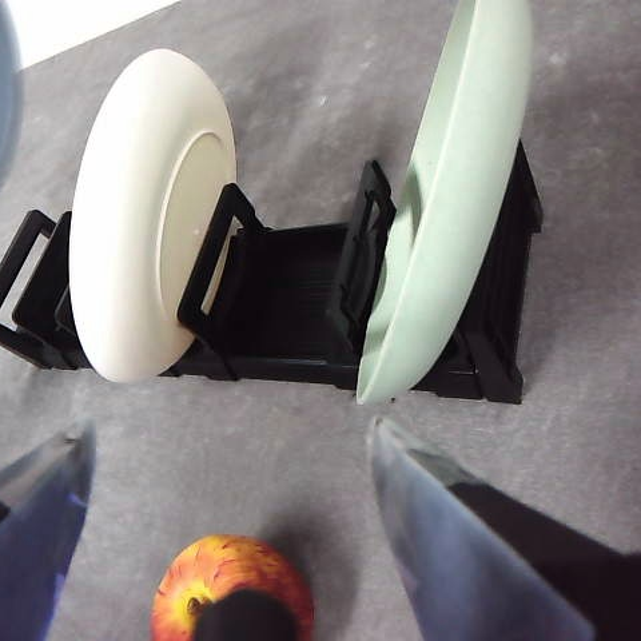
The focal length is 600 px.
My fingers need to get to the apple. Left or right, up or down, forward or back, by how much each?
Answer: 0.7 cm to the left; 13.3 cm down; 11.3 cm forward
According to the camera on the gripper, do we move up or down to point at the plate located at 158,166?
Answer: up
Along the gripper's pointing direction, how far is the fingertip plane from the plate located at 158,166?
Answer: 20.2 cm
How far left or right should I steer the arm to line up with the plate located at 158,166?
Answer: 3.9 cm to the left
